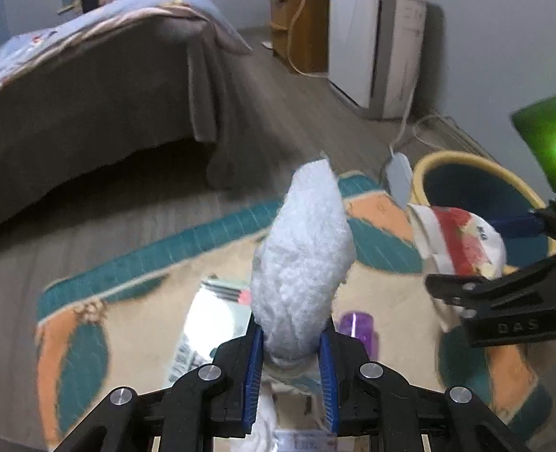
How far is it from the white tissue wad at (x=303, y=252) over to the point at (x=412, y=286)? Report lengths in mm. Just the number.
221

